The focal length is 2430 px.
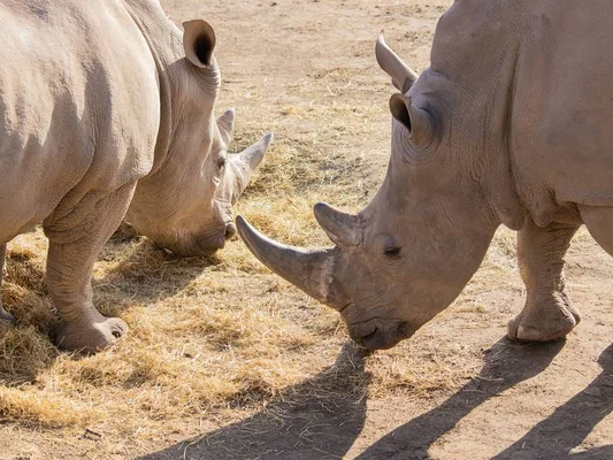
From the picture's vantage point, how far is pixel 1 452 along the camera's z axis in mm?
10771

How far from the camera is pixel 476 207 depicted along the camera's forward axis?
10908mm

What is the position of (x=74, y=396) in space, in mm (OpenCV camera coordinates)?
(-1134, 811, 11865)

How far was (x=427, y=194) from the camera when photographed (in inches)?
431

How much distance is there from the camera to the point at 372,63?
25767 millimetres

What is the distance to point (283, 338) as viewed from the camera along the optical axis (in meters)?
13.3

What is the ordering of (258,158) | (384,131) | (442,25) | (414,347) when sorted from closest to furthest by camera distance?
(442,25)
(414,347)
(258,158)
(384,131)

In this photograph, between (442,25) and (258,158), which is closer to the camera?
(442,25)

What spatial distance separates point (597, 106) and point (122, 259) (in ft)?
21.6

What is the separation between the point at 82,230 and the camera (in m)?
12.5

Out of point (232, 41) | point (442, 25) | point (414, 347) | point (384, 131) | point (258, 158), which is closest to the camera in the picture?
point (442, 25)

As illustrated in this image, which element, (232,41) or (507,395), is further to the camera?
(232,41)

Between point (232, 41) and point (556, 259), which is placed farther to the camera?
point (232, 41)

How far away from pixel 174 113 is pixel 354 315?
2519mm

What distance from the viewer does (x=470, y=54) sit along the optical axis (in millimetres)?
10657

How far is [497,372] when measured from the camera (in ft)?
40.6

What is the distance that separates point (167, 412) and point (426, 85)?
205cm

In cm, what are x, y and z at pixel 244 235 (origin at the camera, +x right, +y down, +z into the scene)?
(-30, 3, 1191)

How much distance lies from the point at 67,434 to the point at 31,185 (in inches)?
45.3

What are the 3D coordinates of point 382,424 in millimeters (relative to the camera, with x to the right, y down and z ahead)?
(355, 911, 11368)

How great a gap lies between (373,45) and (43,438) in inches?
652

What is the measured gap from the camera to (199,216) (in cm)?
1525

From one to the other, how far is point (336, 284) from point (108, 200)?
1565 mm
